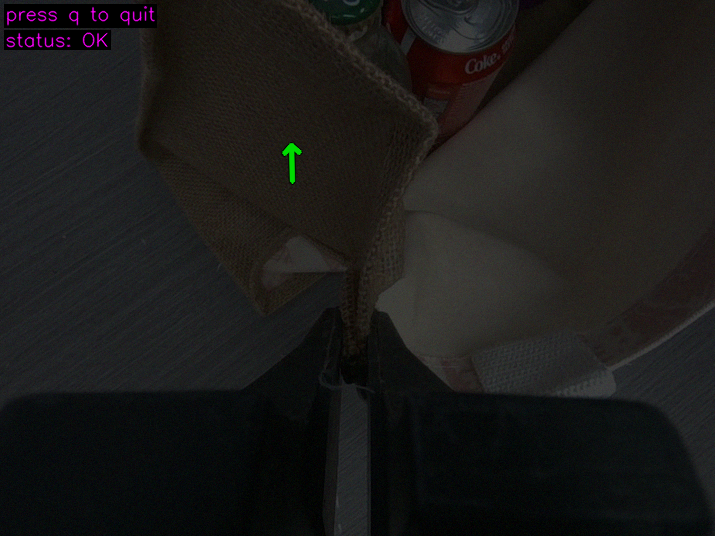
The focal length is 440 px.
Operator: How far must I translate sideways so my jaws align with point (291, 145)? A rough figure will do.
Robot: Left by 2 cm
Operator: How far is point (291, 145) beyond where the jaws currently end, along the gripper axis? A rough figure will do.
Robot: About 4 cm
